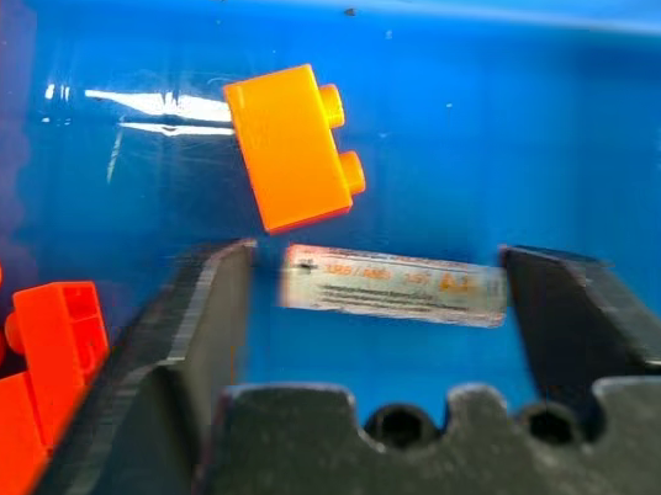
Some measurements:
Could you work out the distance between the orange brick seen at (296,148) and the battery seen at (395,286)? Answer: Estimated: 3.5 cm.
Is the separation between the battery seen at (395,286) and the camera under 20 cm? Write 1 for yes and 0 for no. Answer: 1
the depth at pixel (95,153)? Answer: 11.8 cm, roughly.
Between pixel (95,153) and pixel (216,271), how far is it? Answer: approx 5.5 cm
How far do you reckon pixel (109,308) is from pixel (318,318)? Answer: About 4.9 cm.
